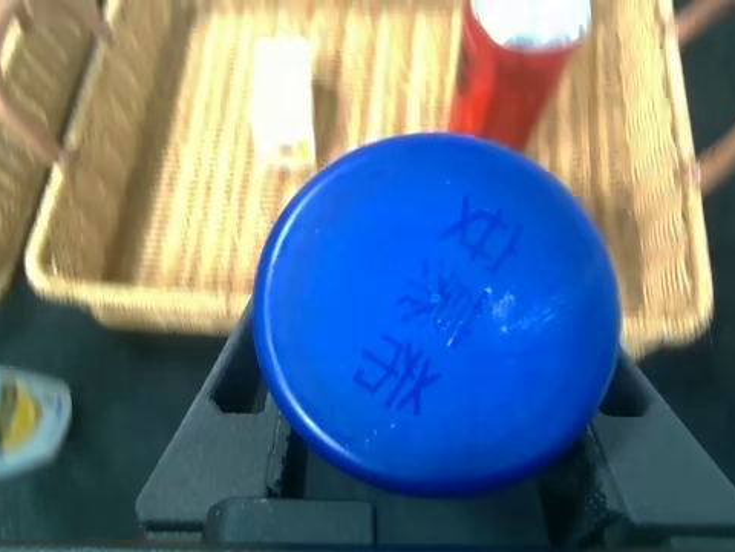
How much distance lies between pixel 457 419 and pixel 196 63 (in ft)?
1.446

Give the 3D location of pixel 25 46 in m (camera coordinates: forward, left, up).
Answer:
(0.371, 0.255, 0.170)

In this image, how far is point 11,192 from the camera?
36.8 cm

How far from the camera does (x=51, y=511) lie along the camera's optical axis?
1.044ft

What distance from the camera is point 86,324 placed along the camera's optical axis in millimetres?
361

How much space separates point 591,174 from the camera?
37.0 centimetres

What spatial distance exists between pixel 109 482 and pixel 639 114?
17.57 inches

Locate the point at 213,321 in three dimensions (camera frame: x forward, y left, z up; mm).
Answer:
(334, 103, -30)

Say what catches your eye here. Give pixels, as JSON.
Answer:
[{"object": "round blue cap", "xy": [441, 312]}]

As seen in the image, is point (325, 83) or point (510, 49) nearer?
point (510, 49)

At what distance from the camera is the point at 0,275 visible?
0.367 meters

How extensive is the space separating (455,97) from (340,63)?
16.0 cm

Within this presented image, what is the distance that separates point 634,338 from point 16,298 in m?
0.426

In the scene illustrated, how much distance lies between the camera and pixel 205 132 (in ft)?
1.330

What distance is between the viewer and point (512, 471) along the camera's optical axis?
69 mm

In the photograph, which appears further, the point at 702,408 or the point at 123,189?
the point at 123,189

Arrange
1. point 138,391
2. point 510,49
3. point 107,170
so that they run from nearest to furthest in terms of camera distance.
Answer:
point 510,49, point 138,391, point 107,170

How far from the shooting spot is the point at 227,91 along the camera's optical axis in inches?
16.42
